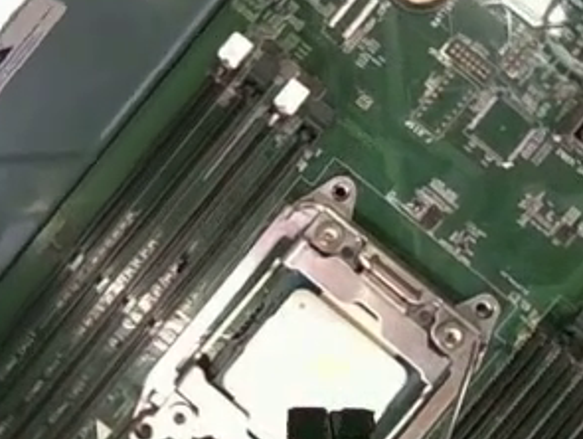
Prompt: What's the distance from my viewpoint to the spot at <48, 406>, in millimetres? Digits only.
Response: 242

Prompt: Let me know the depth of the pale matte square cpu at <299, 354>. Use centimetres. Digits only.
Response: 23.3

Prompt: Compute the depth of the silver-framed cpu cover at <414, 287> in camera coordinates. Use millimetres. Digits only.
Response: 234

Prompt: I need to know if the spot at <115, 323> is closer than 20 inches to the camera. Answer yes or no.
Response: Yes

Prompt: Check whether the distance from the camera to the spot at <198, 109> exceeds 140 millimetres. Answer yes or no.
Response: Yes

